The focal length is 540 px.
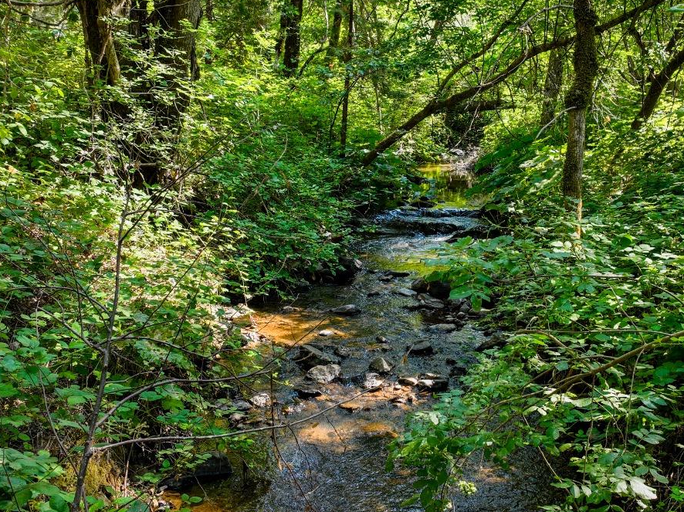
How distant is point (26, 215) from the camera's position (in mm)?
4406

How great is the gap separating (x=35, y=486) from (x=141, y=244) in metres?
3.41

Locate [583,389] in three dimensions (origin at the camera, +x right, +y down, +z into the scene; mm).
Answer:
(2140, 1180, 4563)

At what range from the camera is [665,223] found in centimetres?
462

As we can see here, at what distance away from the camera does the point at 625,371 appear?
338 cm

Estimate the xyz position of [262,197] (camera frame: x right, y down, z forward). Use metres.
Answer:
(-0.86, -0.65, 6.10)

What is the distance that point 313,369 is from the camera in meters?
6.43

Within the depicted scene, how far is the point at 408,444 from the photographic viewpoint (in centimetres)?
271

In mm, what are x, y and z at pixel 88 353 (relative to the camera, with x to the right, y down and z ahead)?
(-1629, 633, 3722)

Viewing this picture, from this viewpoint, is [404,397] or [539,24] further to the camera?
[539,24]

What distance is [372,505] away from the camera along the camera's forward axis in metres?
4.46

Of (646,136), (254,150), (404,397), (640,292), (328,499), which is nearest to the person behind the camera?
(640,292)

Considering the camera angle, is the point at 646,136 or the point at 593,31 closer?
the point at 593,31

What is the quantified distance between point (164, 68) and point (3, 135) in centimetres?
318

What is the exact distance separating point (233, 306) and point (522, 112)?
9.98m

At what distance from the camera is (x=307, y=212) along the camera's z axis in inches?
338

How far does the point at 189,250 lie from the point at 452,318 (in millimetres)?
4049

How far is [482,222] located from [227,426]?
7.85 metres

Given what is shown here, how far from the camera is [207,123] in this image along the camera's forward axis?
758 cm

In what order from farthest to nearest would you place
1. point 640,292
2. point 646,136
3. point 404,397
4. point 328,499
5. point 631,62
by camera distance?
point 631,62, point 646,136, point 404,397, point 328,499, point 640,292

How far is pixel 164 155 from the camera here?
7.42m

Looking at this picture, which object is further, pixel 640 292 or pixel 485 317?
pixel 485 317

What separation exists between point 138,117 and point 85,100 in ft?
2.19
